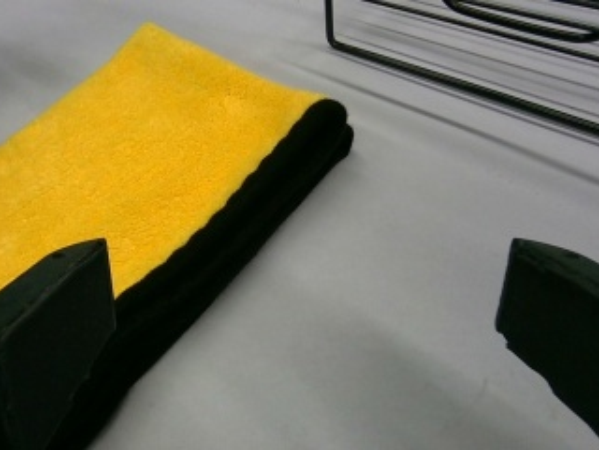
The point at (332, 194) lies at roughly 18.1 centimetres from the camera.
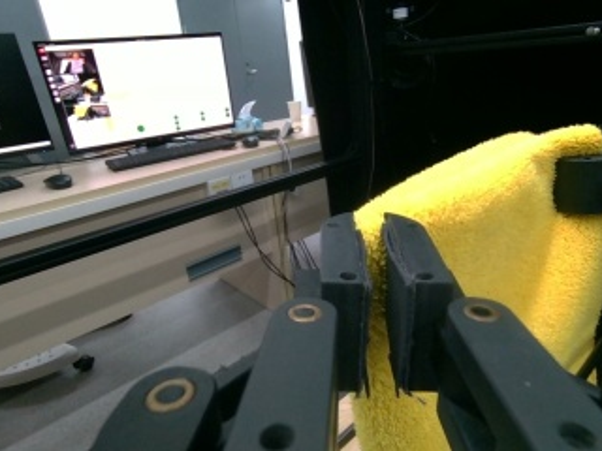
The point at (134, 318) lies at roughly 185.1 centimetres from the camera.
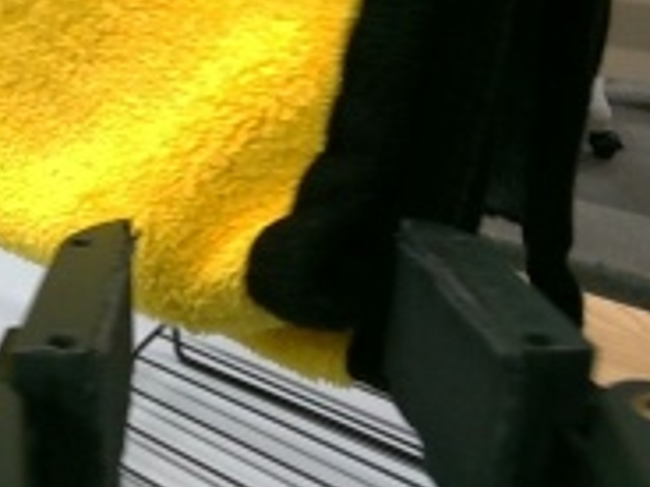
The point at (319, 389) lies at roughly 38.6 centimetres from the camera.
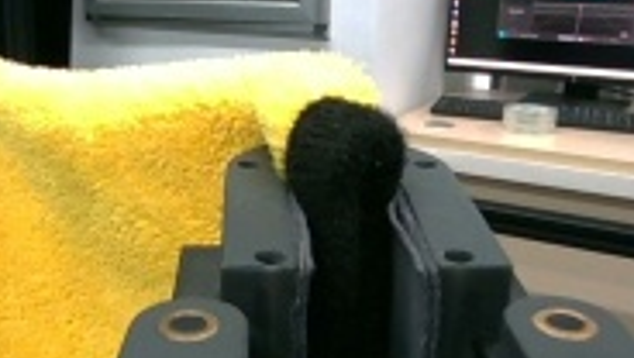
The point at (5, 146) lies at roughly 17.1 centimetres from the camera.
